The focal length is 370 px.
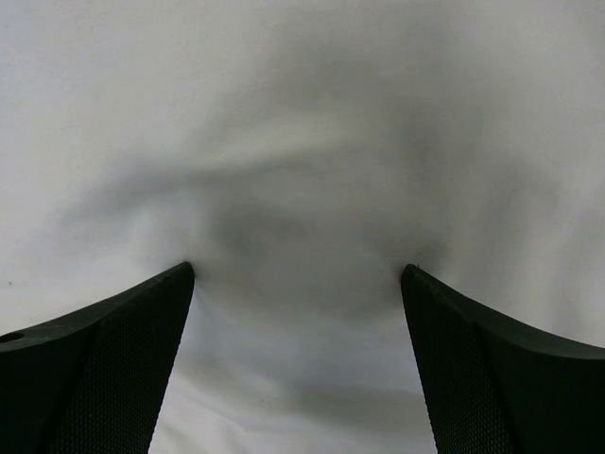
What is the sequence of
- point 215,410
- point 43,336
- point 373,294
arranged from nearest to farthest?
point 43,336, point 373,294, point 215,410

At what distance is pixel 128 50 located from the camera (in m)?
0.119

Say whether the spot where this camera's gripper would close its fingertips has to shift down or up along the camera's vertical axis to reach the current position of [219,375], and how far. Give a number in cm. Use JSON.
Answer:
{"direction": "down", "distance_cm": 5.0}

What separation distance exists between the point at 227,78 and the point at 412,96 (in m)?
0.062

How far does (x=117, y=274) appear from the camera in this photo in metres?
0.151

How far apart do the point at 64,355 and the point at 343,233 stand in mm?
95

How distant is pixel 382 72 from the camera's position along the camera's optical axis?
12.0 centimetres

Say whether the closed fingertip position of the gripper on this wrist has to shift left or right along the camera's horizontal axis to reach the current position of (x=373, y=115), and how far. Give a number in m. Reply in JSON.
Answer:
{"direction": "right", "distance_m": 0.027}

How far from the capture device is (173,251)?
0.478 ft

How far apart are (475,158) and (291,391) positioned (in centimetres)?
12.6

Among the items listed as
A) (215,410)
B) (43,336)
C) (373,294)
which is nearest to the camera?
(43,336)

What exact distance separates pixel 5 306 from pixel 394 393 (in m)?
0.175

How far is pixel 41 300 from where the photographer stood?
0.156 metres

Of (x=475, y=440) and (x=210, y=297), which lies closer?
(x=475, y=440)

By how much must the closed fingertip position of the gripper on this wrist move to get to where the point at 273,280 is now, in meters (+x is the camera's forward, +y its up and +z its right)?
(0.000, -0.003, -0.009)

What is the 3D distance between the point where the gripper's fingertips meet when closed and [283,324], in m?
0.025

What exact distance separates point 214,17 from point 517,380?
125 millimetres

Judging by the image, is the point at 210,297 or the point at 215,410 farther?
the point at 215,410

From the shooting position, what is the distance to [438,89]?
122 millimetres

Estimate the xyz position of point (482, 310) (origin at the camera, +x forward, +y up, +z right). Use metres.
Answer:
(0.096, -0.022, 0.045)

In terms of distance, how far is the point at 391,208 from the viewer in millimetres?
137

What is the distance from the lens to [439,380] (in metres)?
0.106

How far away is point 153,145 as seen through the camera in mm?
131

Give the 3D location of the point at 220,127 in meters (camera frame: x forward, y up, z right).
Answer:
(0.128, 0.034, -0.031)

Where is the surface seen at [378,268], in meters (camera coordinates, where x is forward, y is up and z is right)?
(0.146, -0.017, 0.027)

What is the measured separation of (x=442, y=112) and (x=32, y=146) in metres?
0.145

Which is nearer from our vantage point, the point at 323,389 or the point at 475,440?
the point at 475,440
